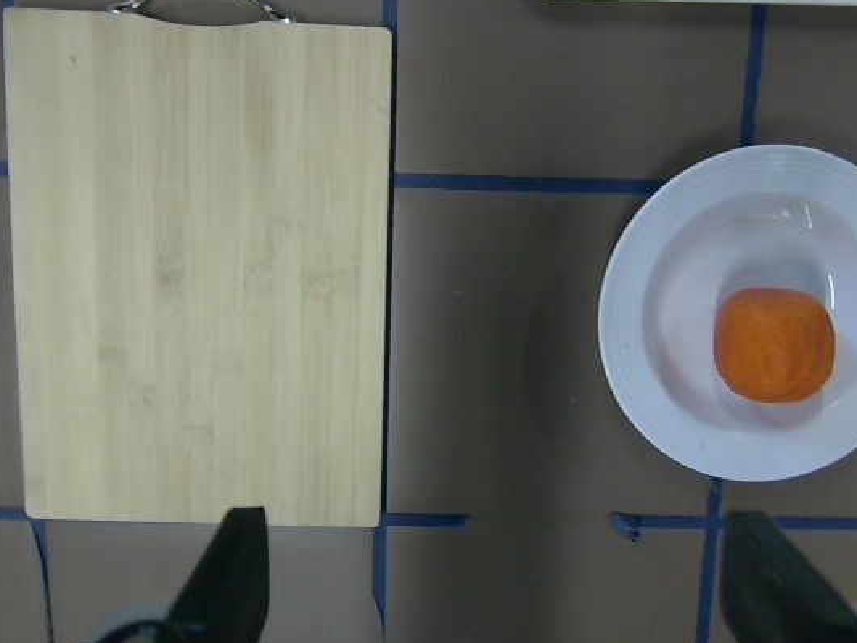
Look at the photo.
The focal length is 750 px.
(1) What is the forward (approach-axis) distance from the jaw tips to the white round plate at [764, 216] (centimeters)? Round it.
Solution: Something like 34 cm.
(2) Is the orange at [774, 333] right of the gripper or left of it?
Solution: Confirmed: right.
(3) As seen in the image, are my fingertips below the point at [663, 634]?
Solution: No.
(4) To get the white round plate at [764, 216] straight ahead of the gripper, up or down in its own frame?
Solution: It's up.
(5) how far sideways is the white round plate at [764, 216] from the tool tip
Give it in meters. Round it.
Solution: From here, 0.21 m right.
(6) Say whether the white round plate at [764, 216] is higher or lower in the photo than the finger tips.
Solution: In the photo, the white round plate at [764, 216] appears higher than the finger tips.
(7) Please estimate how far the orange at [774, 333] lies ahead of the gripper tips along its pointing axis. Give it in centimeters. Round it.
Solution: 30 cm along the approach axis.
